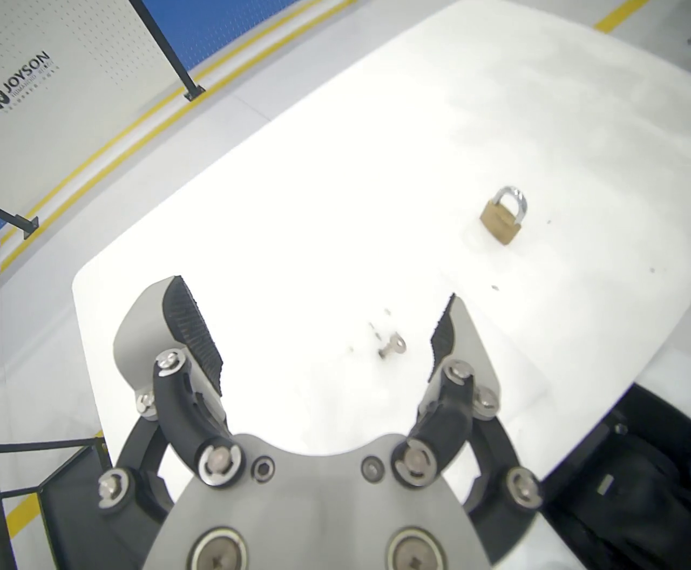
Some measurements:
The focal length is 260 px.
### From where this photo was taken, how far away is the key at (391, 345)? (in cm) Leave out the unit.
27.4

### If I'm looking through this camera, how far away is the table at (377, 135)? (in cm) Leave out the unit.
38.6

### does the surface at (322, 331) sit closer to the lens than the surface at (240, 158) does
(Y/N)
Y

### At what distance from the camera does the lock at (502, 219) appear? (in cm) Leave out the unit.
26.3

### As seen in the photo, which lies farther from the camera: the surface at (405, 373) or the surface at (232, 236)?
surface at (232, 236)

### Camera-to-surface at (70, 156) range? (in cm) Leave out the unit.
156.8

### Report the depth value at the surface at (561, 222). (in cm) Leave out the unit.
28.2

